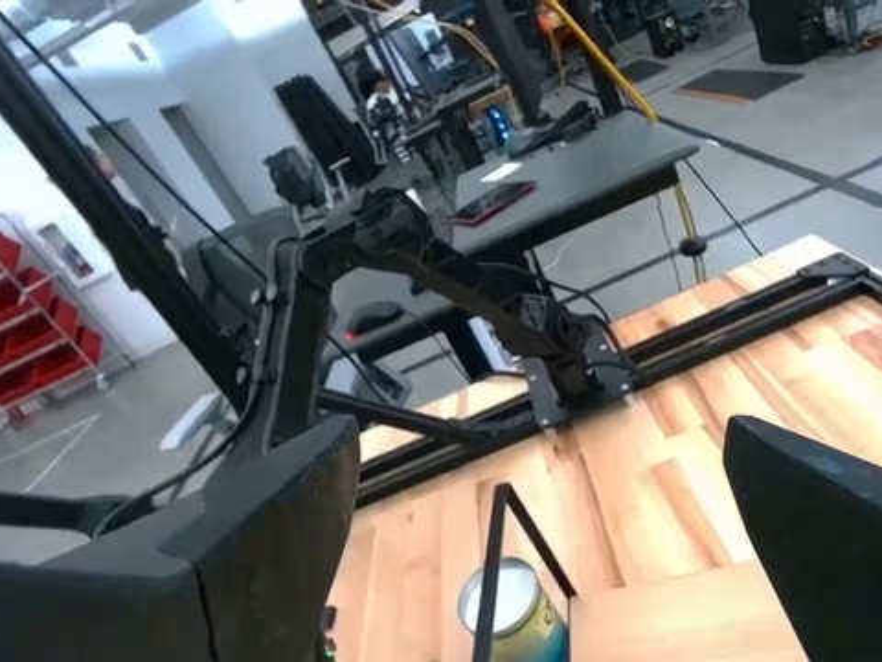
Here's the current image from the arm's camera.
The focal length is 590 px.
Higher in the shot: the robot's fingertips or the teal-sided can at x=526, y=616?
In the shot, the robot's fingertips appear higher than the teal-sided can at x=526, y=616.
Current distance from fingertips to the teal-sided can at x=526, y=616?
Close to 0.380m.
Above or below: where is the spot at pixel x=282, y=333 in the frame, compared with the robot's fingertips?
In the frame, the spot at pixel x=282, y=333 is above the robot's fingertips.
